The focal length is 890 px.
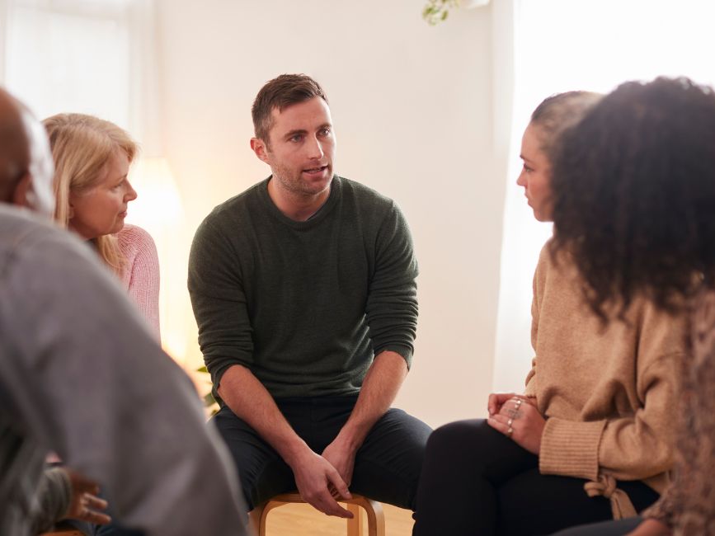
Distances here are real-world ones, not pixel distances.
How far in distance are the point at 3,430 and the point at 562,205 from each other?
30.5 inches

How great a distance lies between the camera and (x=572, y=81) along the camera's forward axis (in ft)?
10.5

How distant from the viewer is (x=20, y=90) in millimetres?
3914

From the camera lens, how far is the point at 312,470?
84.8 inches

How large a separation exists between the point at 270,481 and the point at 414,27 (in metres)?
2.13

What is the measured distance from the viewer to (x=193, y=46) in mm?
4306

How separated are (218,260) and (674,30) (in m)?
1.72

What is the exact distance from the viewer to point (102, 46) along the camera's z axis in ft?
13.7

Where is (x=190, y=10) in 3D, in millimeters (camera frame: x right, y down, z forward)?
(-806, -1240, 4302)

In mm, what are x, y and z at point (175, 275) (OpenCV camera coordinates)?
(-883, 34, 4330)

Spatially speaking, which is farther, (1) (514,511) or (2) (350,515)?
(2) (350,515)

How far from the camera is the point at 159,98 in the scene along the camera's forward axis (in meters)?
4.40

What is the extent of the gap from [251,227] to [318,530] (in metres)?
1.36

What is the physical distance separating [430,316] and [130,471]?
3.01 m

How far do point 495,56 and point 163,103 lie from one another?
1777 millimetres

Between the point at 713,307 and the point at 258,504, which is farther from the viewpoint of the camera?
the point at 258,504

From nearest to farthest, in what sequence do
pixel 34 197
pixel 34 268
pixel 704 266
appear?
1. pixel 34 268
2. pixel 34 197
3. pixel 704 266

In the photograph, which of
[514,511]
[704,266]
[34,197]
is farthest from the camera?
[514,511]

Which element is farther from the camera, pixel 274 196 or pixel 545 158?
pixel 274 196

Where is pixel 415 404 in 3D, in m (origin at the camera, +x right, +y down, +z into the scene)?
(0.25, 0.58, 3.82)

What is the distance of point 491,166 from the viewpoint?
3.54m

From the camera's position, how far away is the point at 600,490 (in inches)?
64.6

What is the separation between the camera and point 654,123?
116 cm
